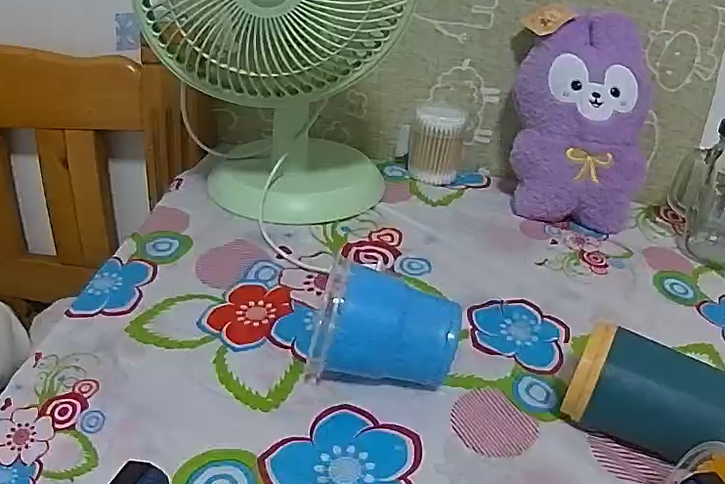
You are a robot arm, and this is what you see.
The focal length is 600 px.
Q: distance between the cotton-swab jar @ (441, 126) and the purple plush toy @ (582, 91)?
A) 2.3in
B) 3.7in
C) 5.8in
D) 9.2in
C

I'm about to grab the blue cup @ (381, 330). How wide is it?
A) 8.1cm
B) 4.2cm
A

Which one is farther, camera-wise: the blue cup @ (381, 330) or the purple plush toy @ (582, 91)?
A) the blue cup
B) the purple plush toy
B

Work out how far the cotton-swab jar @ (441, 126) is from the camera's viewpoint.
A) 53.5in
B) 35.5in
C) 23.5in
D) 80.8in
C

